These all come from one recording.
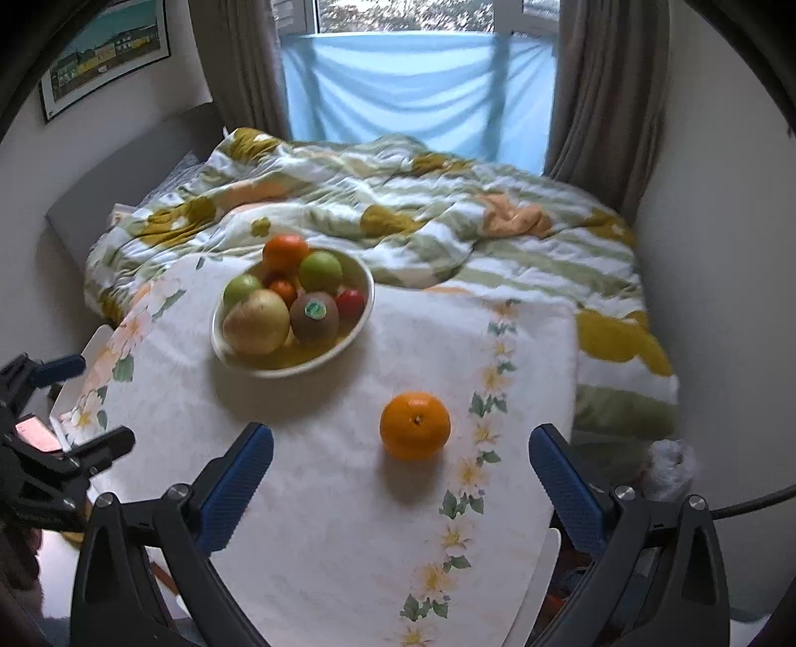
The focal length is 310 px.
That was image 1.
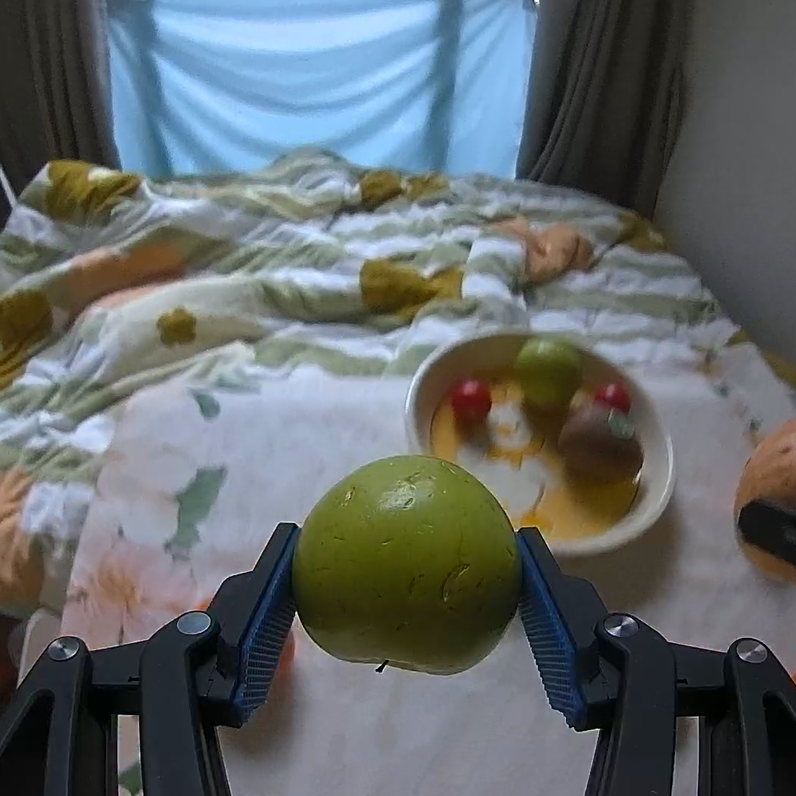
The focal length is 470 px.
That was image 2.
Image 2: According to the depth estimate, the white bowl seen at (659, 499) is 0.275 m from the camera.
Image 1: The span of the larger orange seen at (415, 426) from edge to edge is 0.057 m.
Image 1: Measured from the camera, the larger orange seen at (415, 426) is 0.226 m away.
